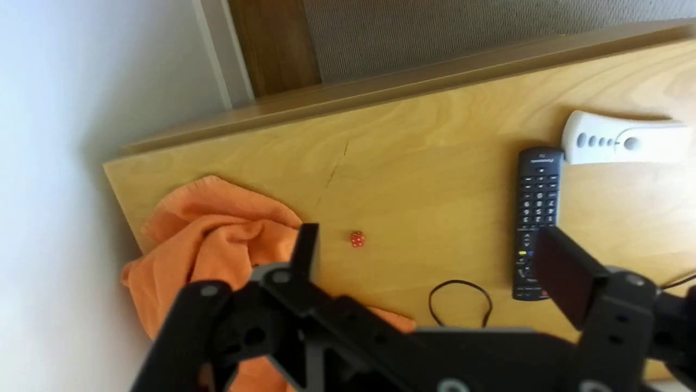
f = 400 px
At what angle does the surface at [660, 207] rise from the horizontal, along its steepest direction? 0 deg
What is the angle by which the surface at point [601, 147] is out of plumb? 87 deg
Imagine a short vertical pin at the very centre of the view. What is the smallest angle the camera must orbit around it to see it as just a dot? 22 deg
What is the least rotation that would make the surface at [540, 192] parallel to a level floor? 6 deg
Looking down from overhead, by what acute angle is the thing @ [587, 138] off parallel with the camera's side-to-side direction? 0 deg
